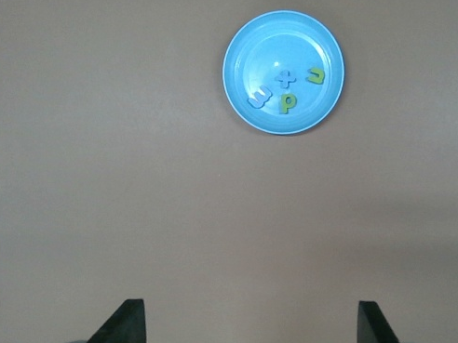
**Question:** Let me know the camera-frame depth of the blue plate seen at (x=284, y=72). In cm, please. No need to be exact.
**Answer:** 61 cm

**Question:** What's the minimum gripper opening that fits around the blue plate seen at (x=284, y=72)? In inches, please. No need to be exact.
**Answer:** 8 in

